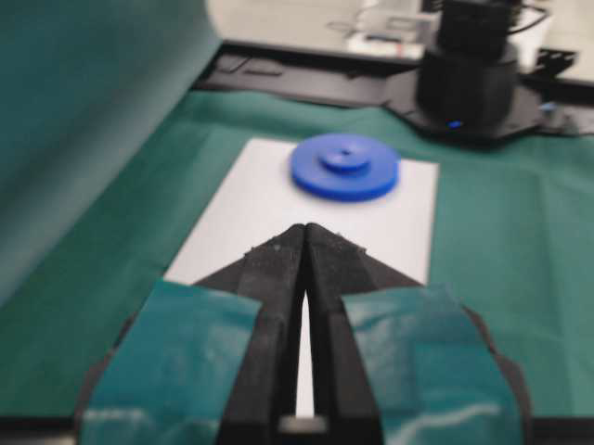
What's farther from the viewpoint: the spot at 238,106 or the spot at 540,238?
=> The spot at 238,106
